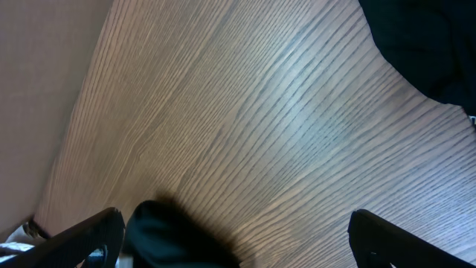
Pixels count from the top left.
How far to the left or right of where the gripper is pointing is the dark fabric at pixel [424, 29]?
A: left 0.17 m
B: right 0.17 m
B
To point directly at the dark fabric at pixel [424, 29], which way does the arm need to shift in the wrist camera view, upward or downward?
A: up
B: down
A
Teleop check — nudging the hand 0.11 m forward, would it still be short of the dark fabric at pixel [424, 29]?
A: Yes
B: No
A
